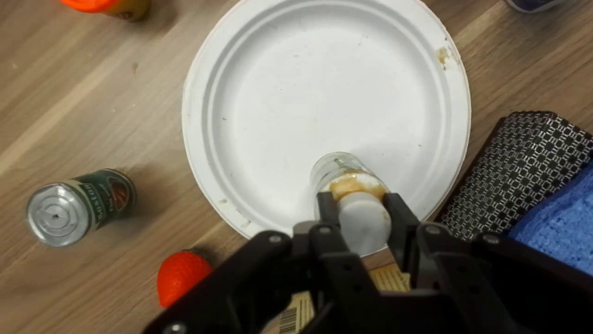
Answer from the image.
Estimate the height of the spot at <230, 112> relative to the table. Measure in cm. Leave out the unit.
0.0
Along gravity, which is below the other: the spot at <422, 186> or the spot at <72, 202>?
spot at <422, 186>
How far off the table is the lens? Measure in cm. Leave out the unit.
27.9
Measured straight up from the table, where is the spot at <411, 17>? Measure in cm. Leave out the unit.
2.3
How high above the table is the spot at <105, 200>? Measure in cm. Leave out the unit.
4.3
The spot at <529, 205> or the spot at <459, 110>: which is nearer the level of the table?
spot at <459, 110>
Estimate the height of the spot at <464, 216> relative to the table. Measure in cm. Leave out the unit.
4.0
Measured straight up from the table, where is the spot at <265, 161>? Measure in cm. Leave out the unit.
0.0
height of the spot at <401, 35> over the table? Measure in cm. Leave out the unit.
1.5
